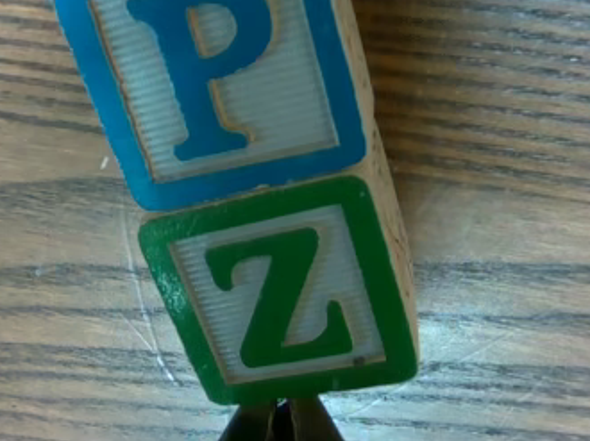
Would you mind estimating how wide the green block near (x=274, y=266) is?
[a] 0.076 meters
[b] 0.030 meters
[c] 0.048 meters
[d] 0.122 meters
[b]
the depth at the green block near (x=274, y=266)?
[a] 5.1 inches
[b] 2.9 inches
[b]
